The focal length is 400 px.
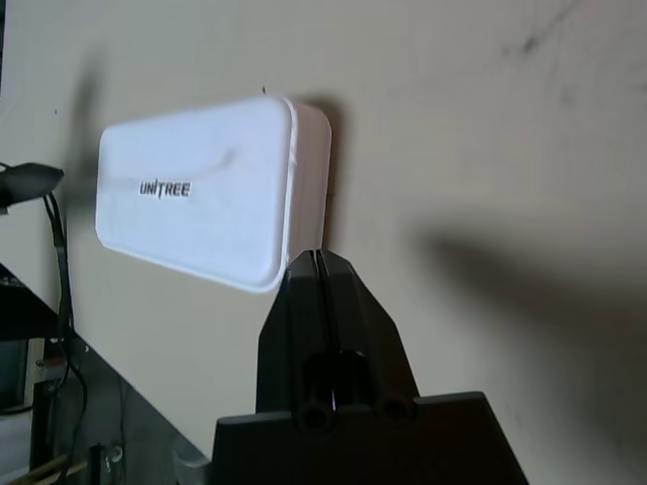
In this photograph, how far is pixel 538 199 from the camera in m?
0.135

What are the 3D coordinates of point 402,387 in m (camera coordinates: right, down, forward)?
(0.016, 0.028, 0.075)

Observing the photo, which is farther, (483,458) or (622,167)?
(622,167)

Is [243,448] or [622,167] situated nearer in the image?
[243,448]

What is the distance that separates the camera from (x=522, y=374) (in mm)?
138

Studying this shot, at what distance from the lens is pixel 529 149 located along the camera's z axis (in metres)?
0.137

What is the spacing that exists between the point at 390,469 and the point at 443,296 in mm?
104

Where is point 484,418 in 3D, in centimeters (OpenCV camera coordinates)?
(2.8, 2.9, 6.5)

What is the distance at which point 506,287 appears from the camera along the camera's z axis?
0.141m

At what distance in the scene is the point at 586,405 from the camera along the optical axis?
127 millimetres

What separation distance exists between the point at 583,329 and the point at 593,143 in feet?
0.196

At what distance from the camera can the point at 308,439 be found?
0.209ft

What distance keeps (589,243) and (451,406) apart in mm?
91

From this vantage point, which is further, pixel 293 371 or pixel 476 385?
pixel 476 385

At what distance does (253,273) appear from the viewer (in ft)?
0.568

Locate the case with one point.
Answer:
[197, 202]

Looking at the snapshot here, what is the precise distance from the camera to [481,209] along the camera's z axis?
0.147 m

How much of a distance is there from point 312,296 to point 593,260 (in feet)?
0.307
